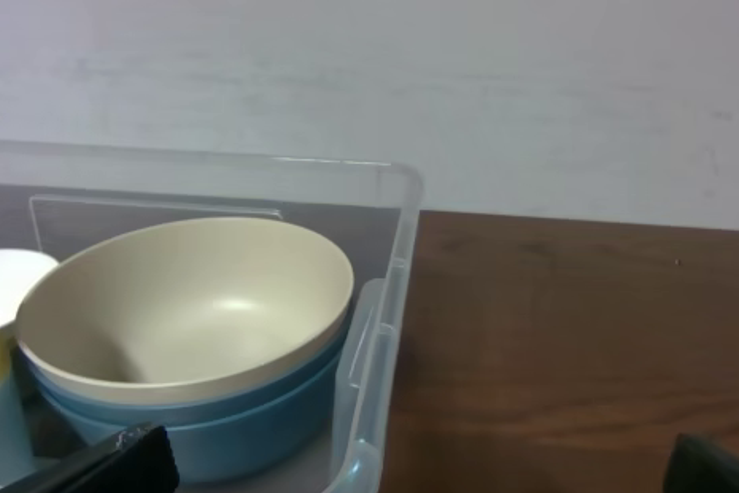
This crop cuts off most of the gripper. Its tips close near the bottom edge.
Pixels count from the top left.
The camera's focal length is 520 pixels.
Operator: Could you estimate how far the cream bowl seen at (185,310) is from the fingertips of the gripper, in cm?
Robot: Roughly 27.9 centimetres.
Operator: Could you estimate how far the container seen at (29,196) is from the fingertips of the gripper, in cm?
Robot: Roughly 41.2 centimetres.
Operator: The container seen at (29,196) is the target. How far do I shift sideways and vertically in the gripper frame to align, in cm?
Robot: 28.5 centimetres to the left and 2.8 centimetres down.
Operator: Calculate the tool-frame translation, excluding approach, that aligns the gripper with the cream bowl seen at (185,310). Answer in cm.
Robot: 14.8 centimetres to the left and 8.3 centimetres down.
